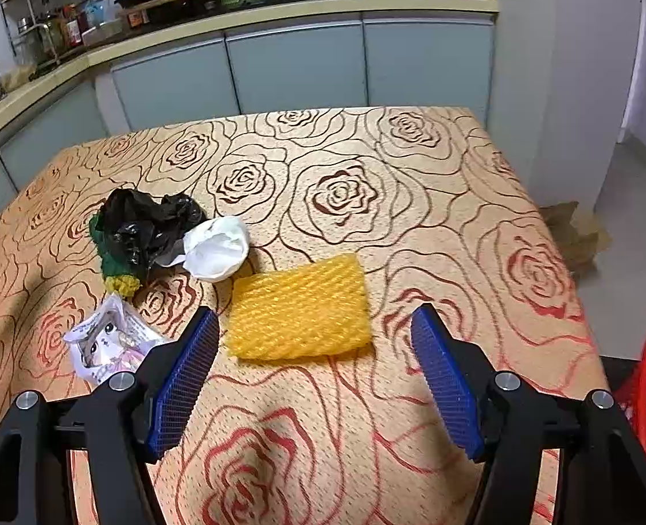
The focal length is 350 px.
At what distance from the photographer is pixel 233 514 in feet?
0.43

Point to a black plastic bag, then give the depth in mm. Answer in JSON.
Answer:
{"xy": [146, 225], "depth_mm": 210}

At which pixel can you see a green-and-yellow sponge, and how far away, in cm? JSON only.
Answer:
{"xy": [117, 275], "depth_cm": 21.0}

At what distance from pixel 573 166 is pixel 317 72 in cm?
75.0

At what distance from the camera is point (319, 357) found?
19.0 cm

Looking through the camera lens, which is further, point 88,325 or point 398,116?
point 398,116

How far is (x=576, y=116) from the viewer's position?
65.1 cm

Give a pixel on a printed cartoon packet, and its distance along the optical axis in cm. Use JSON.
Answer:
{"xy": [111, 343], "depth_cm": 16.3}

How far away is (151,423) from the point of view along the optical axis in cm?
6.8

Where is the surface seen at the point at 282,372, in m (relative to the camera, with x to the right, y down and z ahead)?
(-0.022, 0.060, 0.186)

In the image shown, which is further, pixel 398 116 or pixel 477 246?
pixel 398 116

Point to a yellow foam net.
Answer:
(301, 306)

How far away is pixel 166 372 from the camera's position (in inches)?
3.26

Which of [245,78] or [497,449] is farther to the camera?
[245,78]

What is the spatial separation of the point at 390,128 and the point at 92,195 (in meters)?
0.35

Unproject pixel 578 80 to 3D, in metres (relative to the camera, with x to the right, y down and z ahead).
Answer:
(0.606, -0.404, 0.582)

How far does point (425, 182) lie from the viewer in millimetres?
290

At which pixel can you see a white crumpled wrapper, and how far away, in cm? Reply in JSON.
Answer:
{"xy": [218, 249], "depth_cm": 19.2}

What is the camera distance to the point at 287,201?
29.1 centimetres

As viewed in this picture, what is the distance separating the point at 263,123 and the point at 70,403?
1.289 ft

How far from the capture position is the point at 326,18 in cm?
73.4

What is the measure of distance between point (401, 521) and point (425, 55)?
3.214 ft
